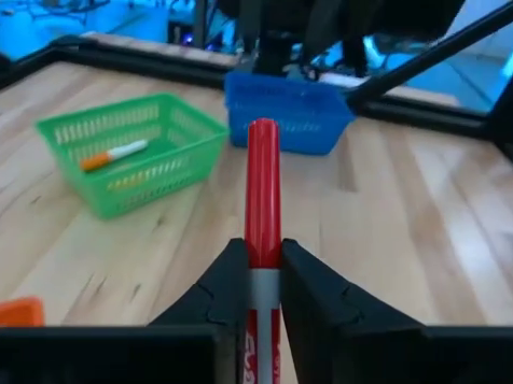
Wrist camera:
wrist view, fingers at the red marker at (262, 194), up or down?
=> Up.
